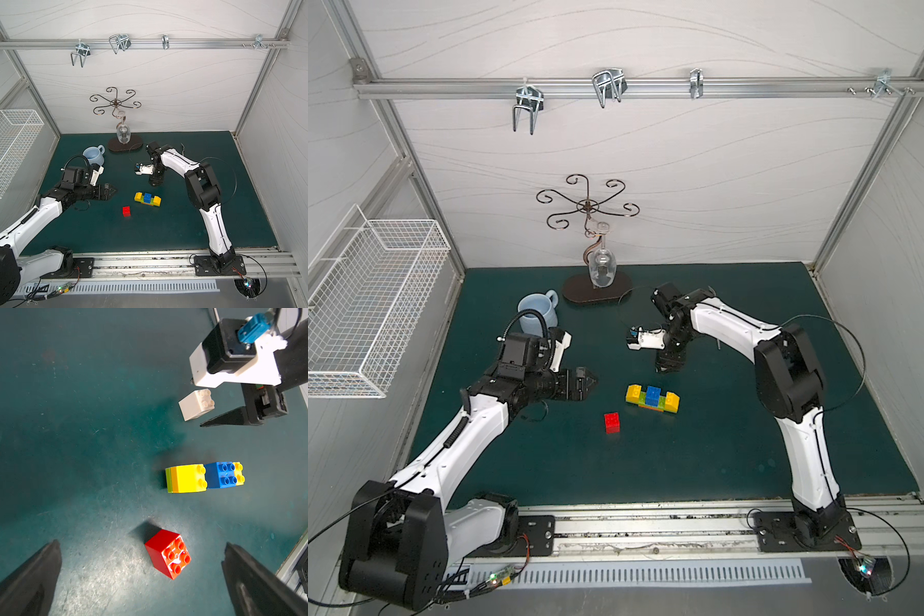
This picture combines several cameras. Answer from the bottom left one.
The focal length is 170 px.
Operator: What direction, left or right, puts the gripper in line with the red brick at <168, 554>?
Robot: right
Operator: How far should I advance the hand so its fingertips are level with the red brick at <168, 554> (cm)?
Robot: 5.9
